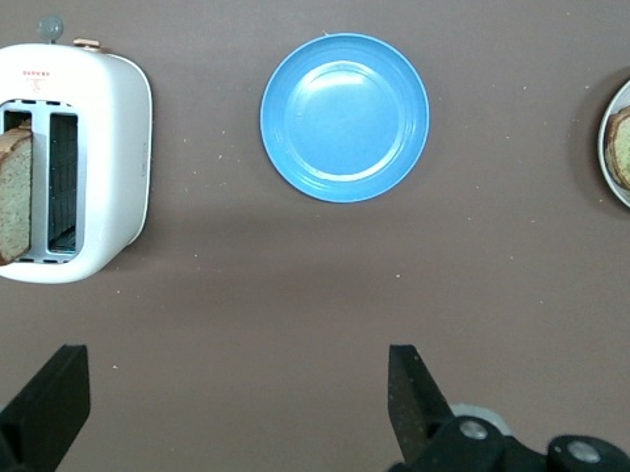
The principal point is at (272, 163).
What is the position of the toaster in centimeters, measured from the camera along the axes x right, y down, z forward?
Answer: (-17.0, -5.9, 45.4)
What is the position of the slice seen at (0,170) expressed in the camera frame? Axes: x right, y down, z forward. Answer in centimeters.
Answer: (-21.4, 0.5, 39.8)
